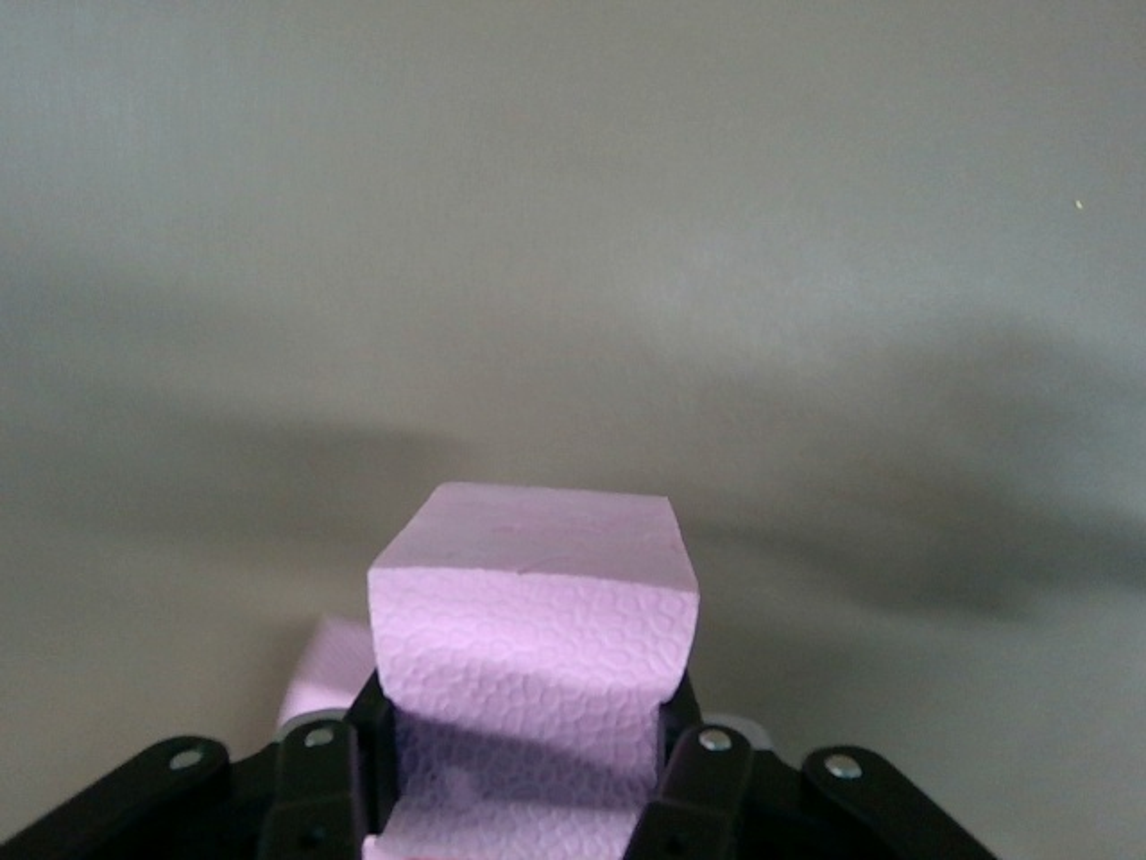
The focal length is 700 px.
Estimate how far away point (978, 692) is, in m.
0.375
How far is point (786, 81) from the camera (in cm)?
30.3
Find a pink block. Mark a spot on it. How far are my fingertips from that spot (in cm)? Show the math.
Where the fingertips would meet: pixel (535, 700), depth ≈ 16.4 cm
Pink block: pixel (534, 610), depth ≈ 12.2 cm
Forward = object depth - fingertip depth = 12.2 - 16.4 = -4.2 cm
Right of the fingertips ≈ 0.3 cm
Down from the fingertips ≈ -3.2 cm
Total distance = √(forward² + right² + down²) = √((-4.2)² + 0.3² + (-3.2)²) = 5.3 cm
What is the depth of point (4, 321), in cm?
27.7
